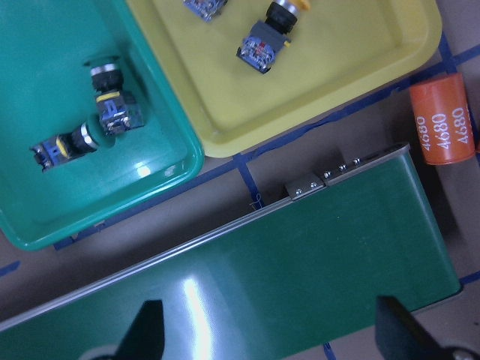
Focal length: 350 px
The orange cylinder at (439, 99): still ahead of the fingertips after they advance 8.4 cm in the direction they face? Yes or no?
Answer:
Yes.
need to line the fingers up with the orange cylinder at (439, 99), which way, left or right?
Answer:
Right.
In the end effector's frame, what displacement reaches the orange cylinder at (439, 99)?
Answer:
Right 17.0 cm; up 11.4 cm; forward 17.6 cm.
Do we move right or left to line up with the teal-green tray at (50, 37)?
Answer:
Left.
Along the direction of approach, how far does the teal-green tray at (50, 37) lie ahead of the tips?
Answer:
22.0 cm.
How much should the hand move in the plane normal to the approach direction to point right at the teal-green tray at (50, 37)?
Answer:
Left 21.0 cm; up 18.3 cm.
